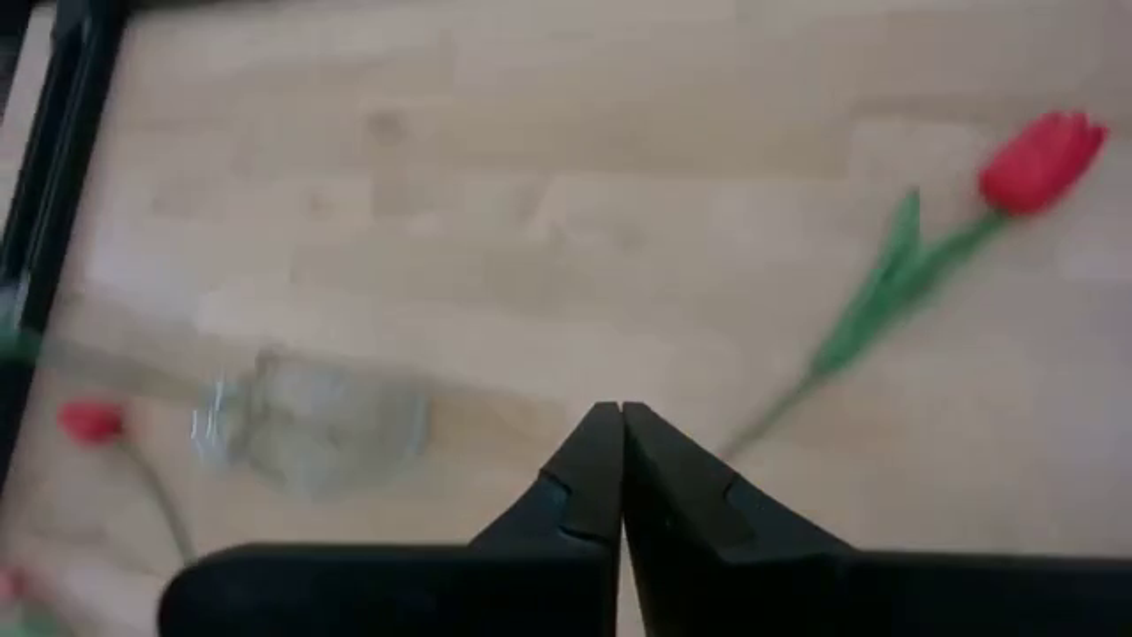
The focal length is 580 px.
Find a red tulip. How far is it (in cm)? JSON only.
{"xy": [1047, 156], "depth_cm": 23.9}
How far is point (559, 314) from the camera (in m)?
0.344
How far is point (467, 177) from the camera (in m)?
0.384
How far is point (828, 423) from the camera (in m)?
0.281
